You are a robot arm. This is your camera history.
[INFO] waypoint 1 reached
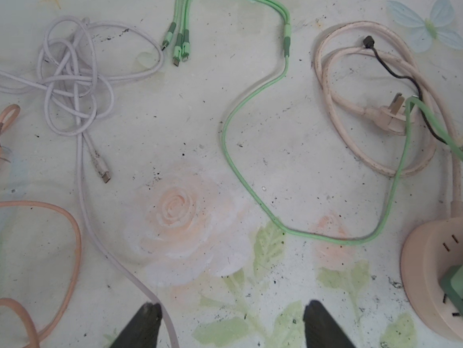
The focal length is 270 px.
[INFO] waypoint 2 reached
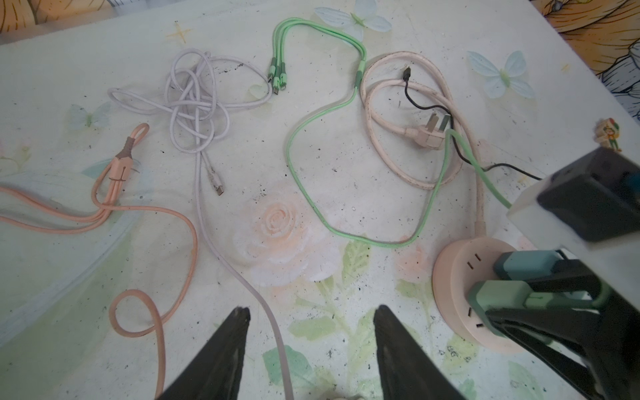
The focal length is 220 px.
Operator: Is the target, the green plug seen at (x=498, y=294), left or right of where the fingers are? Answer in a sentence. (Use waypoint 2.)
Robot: The green plug seen at (x=498, y=294) lies to the gripper's right.
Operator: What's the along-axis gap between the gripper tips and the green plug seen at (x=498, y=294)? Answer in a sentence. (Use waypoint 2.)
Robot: The green plug seen at (x=498, y=294) lies ahead of the gripper tips, along the gripper axis, by 70 mm.
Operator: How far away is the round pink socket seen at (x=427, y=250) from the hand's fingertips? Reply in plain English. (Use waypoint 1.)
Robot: Distance from the fingertips to the round pink socket seen at (x=427, y=250): 229 mm.
